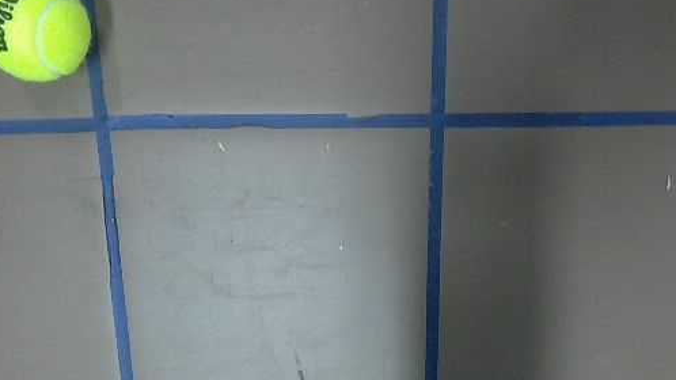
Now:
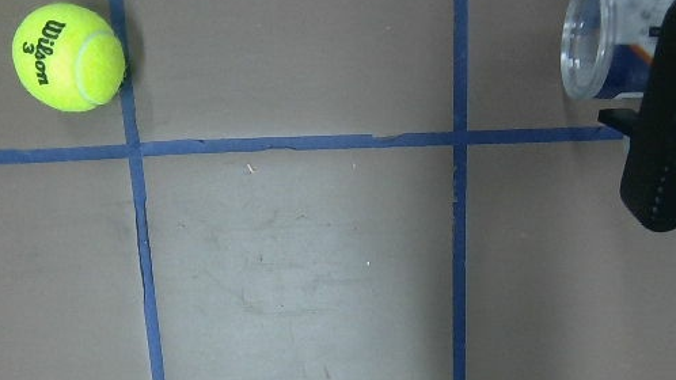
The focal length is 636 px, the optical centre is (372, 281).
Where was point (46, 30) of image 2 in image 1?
out of view
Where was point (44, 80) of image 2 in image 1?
[3, 47]
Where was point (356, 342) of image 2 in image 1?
[327, 328]
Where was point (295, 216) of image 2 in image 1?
[266, 197]
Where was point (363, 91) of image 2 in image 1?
[339, 69]
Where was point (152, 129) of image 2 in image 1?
[120, 102]
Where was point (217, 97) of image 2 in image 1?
[188, 70]
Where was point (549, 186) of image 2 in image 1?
[528, 173]
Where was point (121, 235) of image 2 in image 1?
[87, 212]
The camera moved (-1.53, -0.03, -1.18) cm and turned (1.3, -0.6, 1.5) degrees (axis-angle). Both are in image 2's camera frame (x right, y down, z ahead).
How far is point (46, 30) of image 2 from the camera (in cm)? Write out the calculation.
Match in image 1: out of view, so can't triangulate
Depth by eye ≈ 39.1 cm
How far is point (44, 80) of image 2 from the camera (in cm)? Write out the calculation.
Match in image 1: (3, 47)
Lens distortion: small
With the camera's turn undone = (3, 47) rotated by (-1.3, 0.6, -1.5) degrees = (9, 74)
Shift in x = 9 − 44 = -35 px
Pixels from centre = 9 − 372 = -363 px
Depth = (focal length × move right − pixels from centre × move ahead) / shift = (636 × (-1.53) − (-363) × (-1.18)) / (-35) = (-973.08 − 428.34) / (-35) = -1401.42 / (-35) = 40.0 cm
